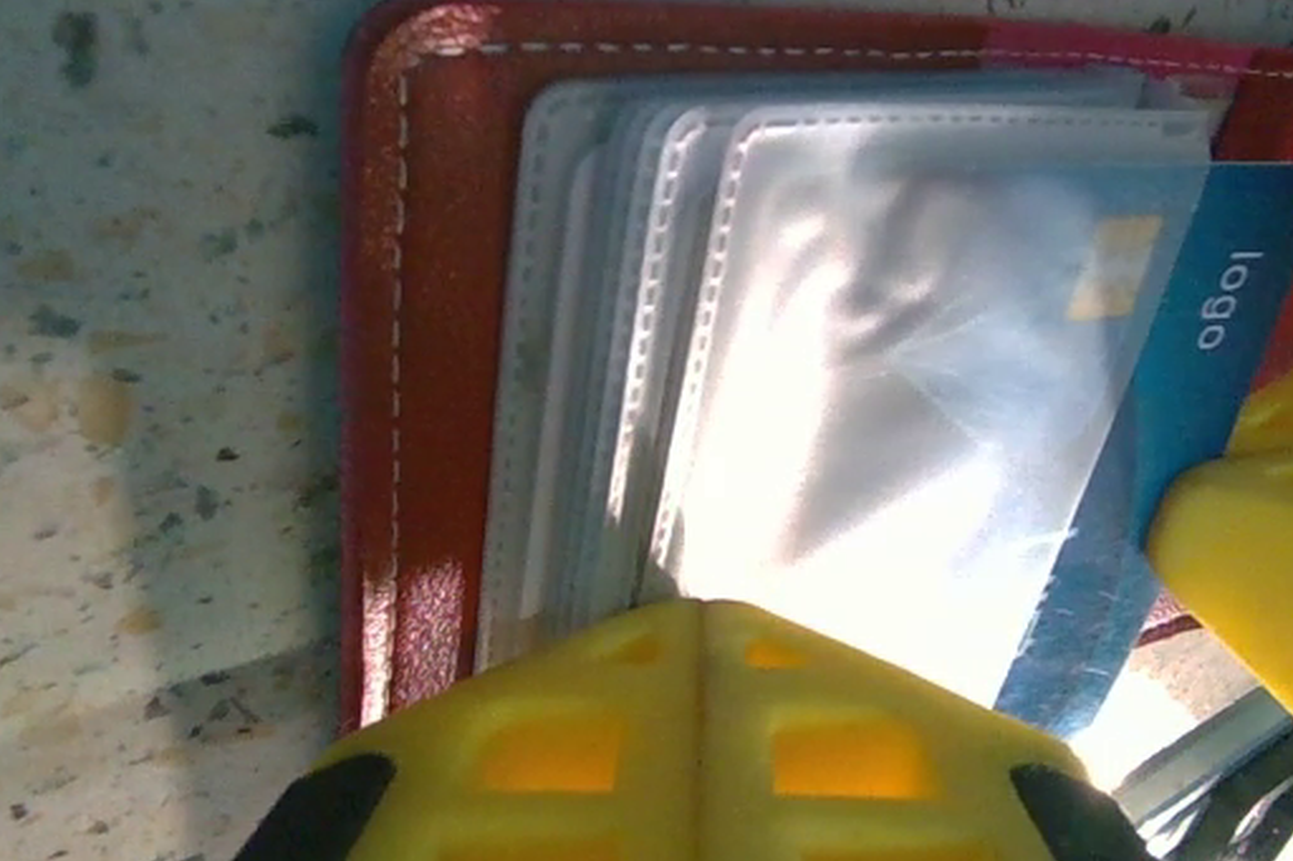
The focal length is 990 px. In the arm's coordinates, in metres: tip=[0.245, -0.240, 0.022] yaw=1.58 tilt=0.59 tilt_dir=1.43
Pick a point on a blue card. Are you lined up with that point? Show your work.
Blue card: at (1228, 309)
Spot straight below the gripper: (624, 562)
Error right in the picture ≈ 0.064 m
Error up in the picture ≈ 0.020 m
Picture right, in the arm's axes = (cos(yaw), sin(yaw)) = (cos(1.58), sin(1.58)) = (-0.009, 1.000)
Picture up, in the arm's axes = (-sin(yaw), cos(yaw)) = (-1.000, -0.009)
Move = error right · picture right + error up · picture up = 0.064 · (-0.009, 1.000) + 0.020 · (-1.000, -0.009) = (-0.021, 0.064) m
New position = tip + move = (0.245, -0.240) + (-0.021, 0.064) = (0.224, -0.176) m
Distance to move = √((-0.021)² + 0.064²) = 0.067 m
Lined up (within 0.02 m)? 0.067 ≥ 0.02, so no
